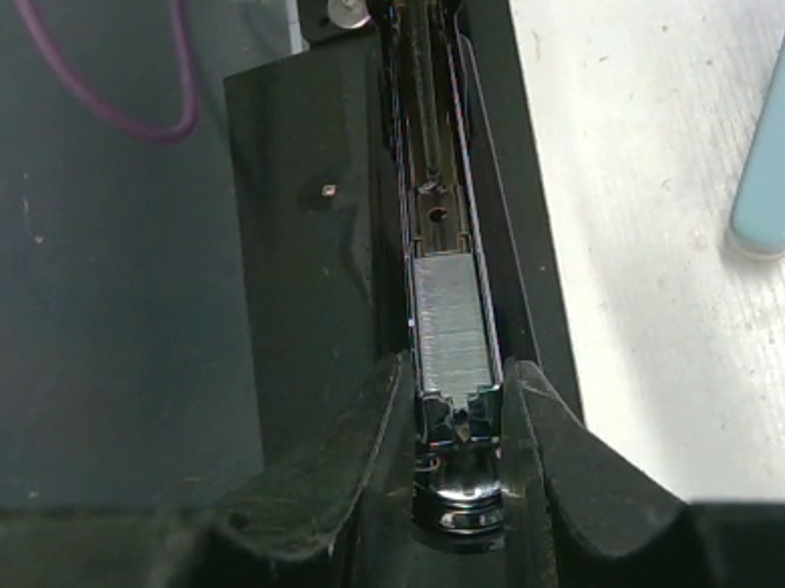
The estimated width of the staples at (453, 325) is 0.5 in.
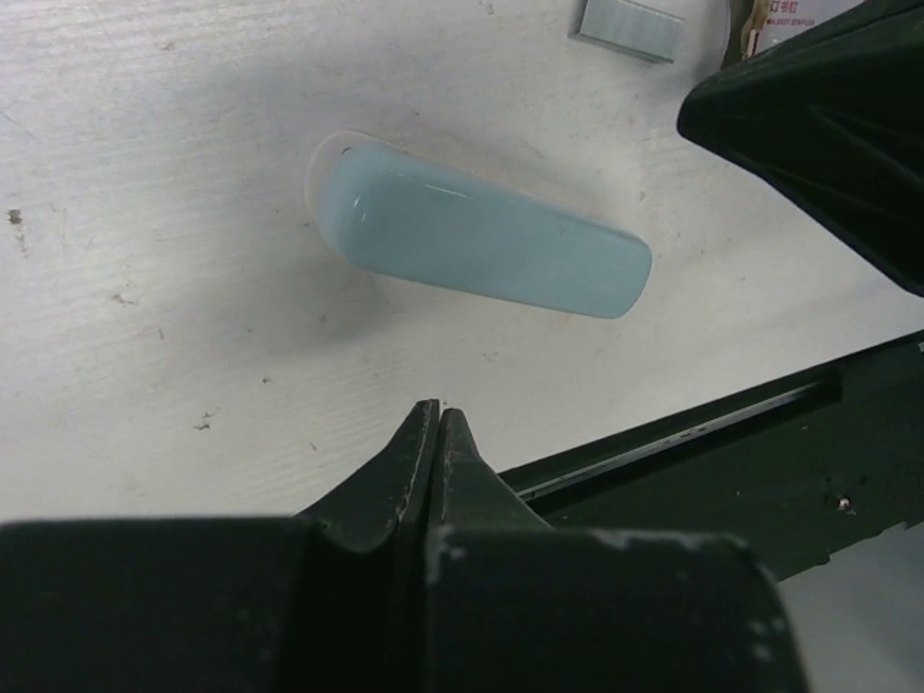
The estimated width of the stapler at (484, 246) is 1.1 in.
